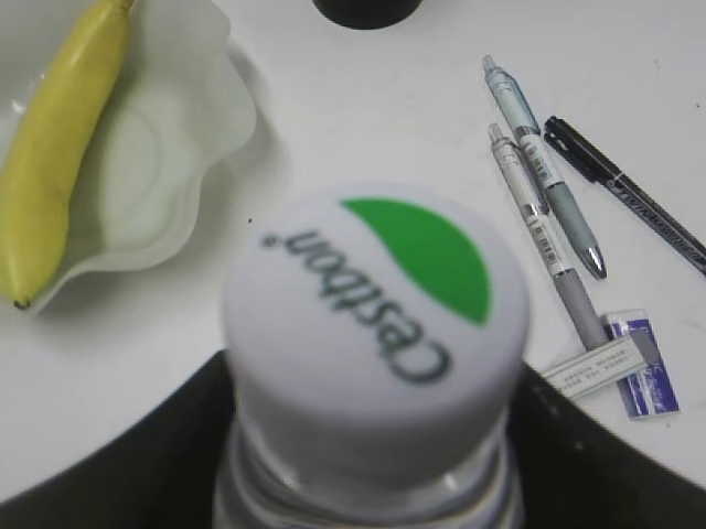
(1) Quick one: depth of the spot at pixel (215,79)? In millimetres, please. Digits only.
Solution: 292
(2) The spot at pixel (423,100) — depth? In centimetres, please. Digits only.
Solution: 33
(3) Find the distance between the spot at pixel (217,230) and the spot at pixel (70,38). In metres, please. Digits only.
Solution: 0.13
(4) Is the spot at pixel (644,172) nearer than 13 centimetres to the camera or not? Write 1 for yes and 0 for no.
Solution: 0
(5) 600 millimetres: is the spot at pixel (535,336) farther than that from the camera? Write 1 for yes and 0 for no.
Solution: 0
